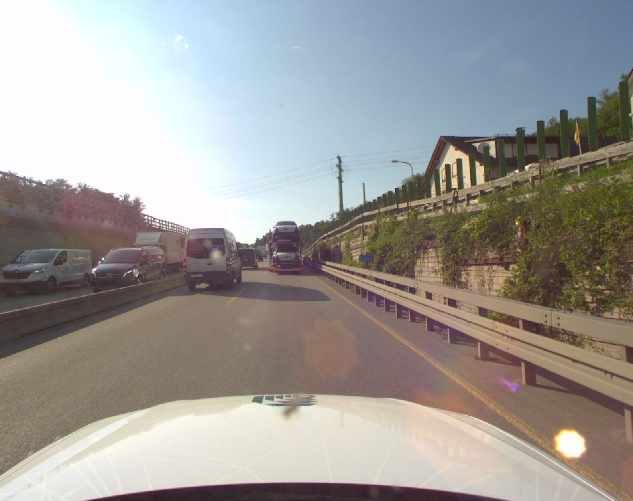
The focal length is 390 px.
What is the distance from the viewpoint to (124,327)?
307 inches

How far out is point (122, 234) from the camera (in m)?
36.0

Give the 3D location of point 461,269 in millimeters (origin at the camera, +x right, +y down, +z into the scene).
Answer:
(3353, 447, 9530)

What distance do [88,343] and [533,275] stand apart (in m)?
7.58

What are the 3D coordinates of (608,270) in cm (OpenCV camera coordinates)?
(376, 26, 547)

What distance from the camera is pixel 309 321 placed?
849 centimetres

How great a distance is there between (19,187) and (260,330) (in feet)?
71.0

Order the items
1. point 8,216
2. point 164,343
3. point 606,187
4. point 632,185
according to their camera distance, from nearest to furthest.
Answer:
point 632,185 → point 606,187 → point 164,343 → point 8,216

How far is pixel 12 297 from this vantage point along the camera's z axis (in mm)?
14136

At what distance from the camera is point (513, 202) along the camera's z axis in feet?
25.1

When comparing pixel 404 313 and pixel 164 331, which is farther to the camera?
pixel 404 313

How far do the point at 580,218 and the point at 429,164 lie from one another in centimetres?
3720

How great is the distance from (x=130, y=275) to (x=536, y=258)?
46.4 feet

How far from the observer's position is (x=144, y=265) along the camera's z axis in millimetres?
16298

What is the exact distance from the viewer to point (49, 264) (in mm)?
15268

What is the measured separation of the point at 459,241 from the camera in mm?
9071

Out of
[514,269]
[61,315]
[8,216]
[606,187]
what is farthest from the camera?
[8,216]

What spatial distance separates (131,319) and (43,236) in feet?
70.1

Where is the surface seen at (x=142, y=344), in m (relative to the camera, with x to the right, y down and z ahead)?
(-2.97, 1.57, 6.29)

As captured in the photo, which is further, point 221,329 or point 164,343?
point 221,329

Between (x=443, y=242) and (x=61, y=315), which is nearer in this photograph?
(x=61, y=315)

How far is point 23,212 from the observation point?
2120 cm

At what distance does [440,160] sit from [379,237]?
27926mm
